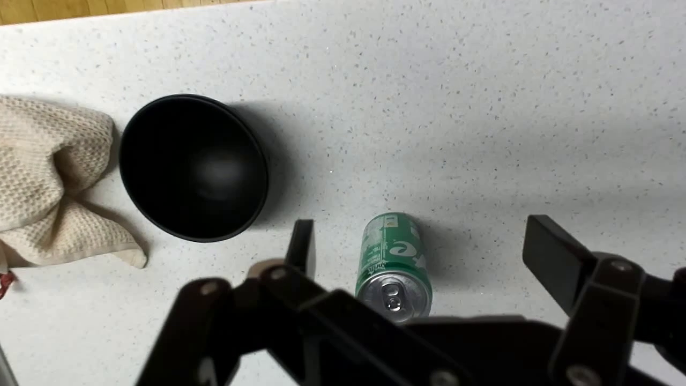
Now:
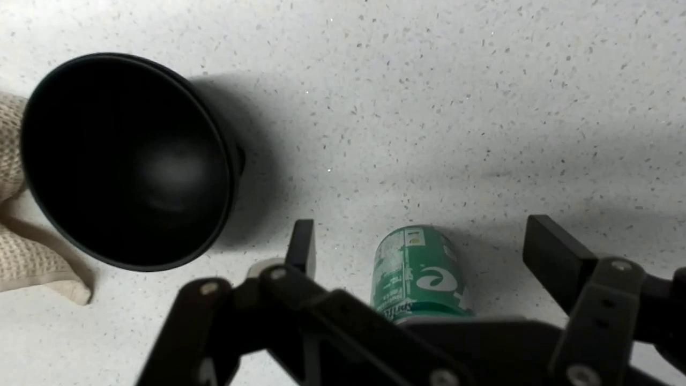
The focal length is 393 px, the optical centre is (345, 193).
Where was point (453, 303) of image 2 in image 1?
[412, 263]
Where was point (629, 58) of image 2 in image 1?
[541, 101]
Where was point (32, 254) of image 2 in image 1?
[110, 229]
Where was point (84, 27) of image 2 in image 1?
[153, 63]
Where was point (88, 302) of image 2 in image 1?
[143, 266]
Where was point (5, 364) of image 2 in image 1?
[73, 314]
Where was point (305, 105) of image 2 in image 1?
[314, 125]
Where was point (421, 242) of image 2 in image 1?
[395, 224]
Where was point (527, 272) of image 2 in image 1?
[471, 247]
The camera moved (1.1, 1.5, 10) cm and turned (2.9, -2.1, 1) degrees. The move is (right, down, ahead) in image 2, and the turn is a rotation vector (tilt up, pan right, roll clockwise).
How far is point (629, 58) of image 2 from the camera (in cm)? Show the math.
Match in image 1: (541, 101)
Lens distortion: small
Corrected for the turn = (541, 101) rotated by (-2.9, 2.1, -1) degrees = (556, 117)
Parallax in x = 556 - 629 = -73 px
Pixels from centre = 556 - 345 = 211 px
Depth = (focal length * move right - pixels from centre * move ahead) / parallax = (393 * 1.1 - 211 * 10) / (-73) = (432.3 - 2110) / (-73) = -1677.7 / (-73) = 23.0 cm
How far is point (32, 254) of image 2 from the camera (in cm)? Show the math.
Match in image 1: (110, 229)
Lens distortion: small
Corrected for the turn = (110, 229) rotated by (-2.9, 2.1, -1) degrees = (129, 252)
Parallax in x = 129 - 32 = 97 px
Pixels from centre = 129 - 345 = -216 px
Depth = (focal length * move right - pixels from centre * move ahead) / parallax = (393 * 1.1 - (-216) * 10) / 97 = (432.3 - (-2160)) / 97 = 2592.3 / 97 = 26.7 cm
